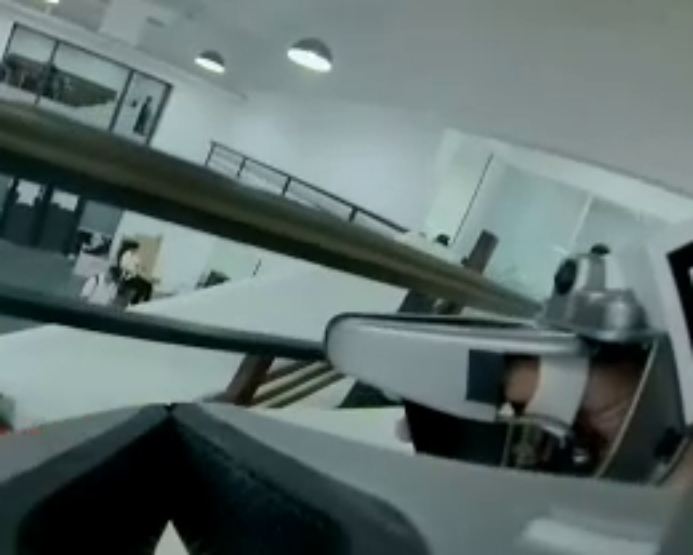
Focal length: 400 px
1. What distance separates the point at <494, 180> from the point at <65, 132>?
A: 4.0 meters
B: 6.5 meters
B
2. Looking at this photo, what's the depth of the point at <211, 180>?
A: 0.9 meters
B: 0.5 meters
B
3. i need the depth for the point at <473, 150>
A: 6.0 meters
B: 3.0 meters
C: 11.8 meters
A
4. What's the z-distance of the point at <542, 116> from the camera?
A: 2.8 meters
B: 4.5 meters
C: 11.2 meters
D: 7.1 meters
B
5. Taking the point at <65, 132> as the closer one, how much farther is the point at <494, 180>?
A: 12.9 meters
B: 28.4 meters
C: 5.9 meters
C
